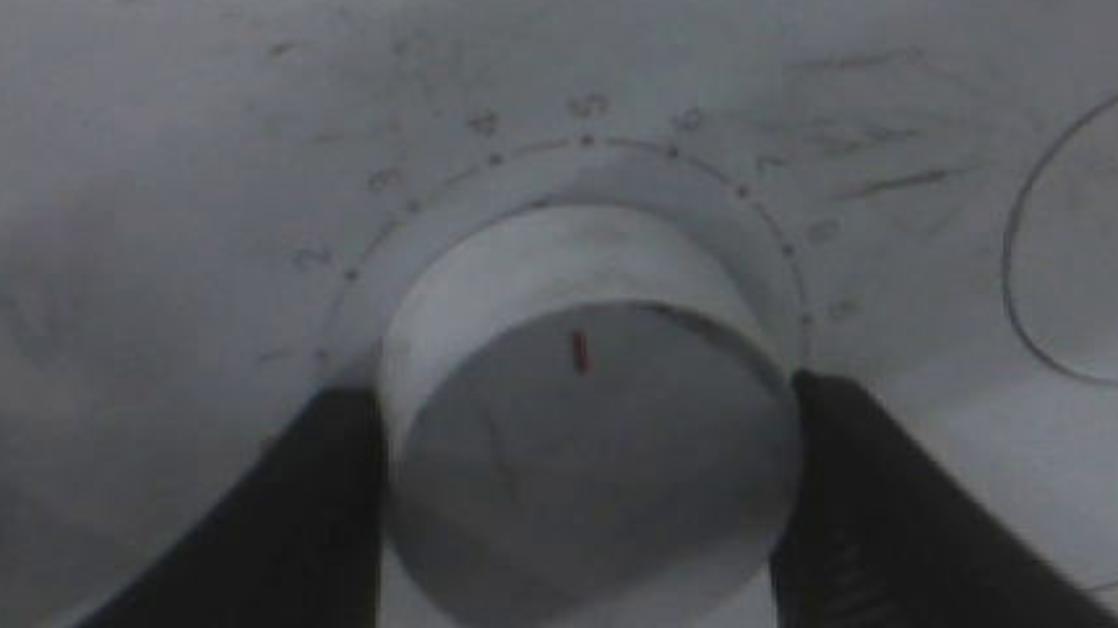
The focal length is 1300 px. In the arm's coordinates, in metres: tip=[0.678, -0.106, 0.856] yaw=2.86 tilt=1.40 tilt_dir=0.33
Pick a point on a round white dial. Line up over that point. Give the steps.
Round white dial: at (600, 506)
Spot straight below the gripper: (576, 482)
Offset right in the picture ~ 0.005 m
Offset up in the picture ~ 0.010 m
Picture right, in the arm's axes = (cos(yaw), sin(yaw)) = (cos(2.86), sin(2.86)) = (-0.961, 0.278)
Picture up, in the arm's axes = (-sin(yaw), cos(yaw)) = (-0.278, -0.961)
Move = offset right * picture right + offset up * picture up = 0.005 * (-0.961, 0.278) + 0.010 * (-0.278, -0.961) = (-0.008, -0.008) m
New position = tip + move = (0.678, -0.106) + (-0.008, -0.008) = (0.670, -0.114) m
Length of the move = sqrt((-0.008)**2 + (-0.008)**2) = 0.011 m
Already lined up (within 0.02 m)? 0.011 < 0.02, so yes
